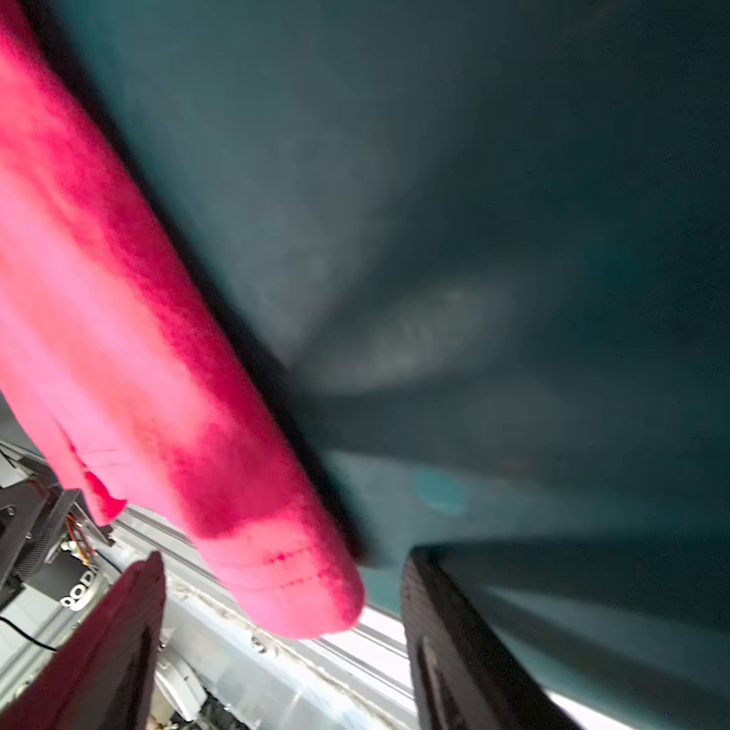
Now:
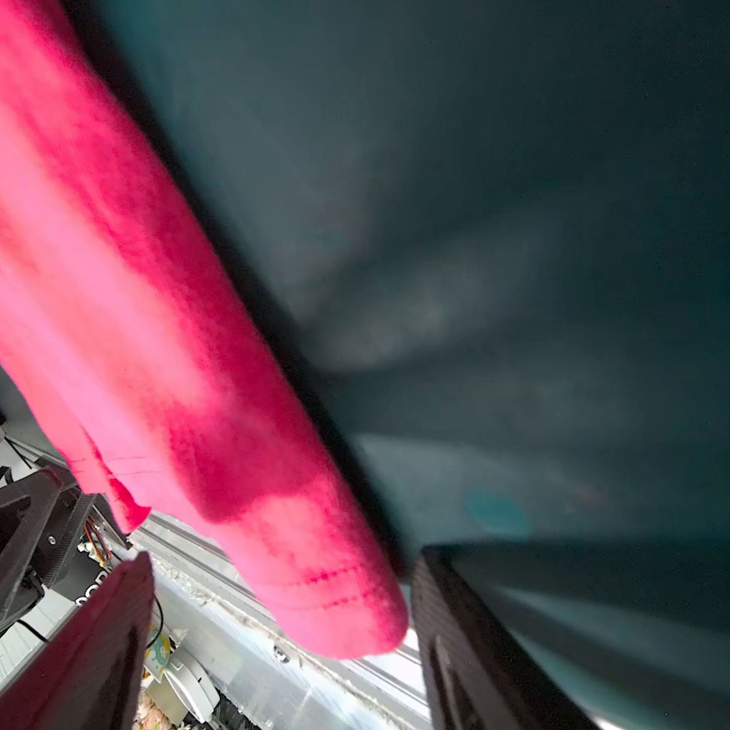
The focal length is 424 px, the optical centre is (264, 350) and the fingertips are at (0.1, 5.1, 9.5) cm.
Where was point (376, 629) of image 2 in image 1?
[331, 607]
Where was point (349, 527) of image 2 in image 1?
[306, 512]
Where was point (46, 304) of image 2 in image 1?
[14, 295]
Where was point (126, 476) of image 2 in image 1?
[100, 469]
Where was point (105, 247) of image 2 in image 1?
[61, 235]
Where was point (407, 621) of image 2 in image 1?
[363, 602]
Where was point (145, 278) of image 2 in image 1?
[102, 266]
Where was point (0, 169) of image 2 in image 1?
out of view
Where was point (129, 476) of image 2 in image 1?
[103, 469]
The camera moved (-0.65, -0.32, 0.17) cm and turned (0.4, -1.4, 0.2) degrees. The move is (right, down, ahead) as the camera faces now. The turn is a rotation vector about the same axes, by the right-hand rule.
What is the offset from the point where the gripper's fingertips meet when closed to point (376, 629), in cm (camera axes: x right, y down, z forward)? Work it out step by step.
Match in image 1: (331, 607)
Lens distortion: small
Corrected for the turn = (331, 607) rotated by (-0.4, 1.4, -0.2) degrees = (343, 612)
Disparity in x = 343 - 376 = -33 px
Pixels from centre = 343 - 264 = 79 px
Depth = (focal length * move right - pixels from centre * move ahead) / disparity = (424 * (-0.65) - 79 * 0.17) / (-33) = (-275.6 - 13.43) / (-33) = -289.03 / (-33) = 8.8 cm
Right of the camera ~ 2.3 cm
Down from the camera ~ 5.4 cm
From the fingertips = (right, down, depth) - fingertips = (2.3, 5.4, 8.8) - (0.1, 5.1, 9.5) = (2.2, 0.3, -0.7) cm
Between the fingers? maybe
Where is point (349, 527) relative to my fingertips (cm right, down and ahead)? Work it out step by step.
Match in image 1: (306, 512)
Lens distortion: small
Corrected for the turn = (306, 512) rotated by (-0.4, 1.4, -0.2) degrees = (317, 516)
Disparity in x = 317 - 349 = -32 px
Pixels from centre = 317 - 264 = 53 px
Depth = (focal length * move right - pixels from centre * move ahead) / disparity = (424 * (-0.65) - 53 * 0.17) / (-32) = (-275.6 - 9.01) / (-32) = -284.61 / (-32) = 8.9 cm
Right of the camera ~ 1.8 cm
Down from the camera ~ 3.5 cm
From the fingertips = (right, down, depth) - fingertips = (1.8, 3.5, 8.9) - (0.1, 5.1, 9.5) = (1.7, -1.6, -0.6) cm
Between the fingers? maybe
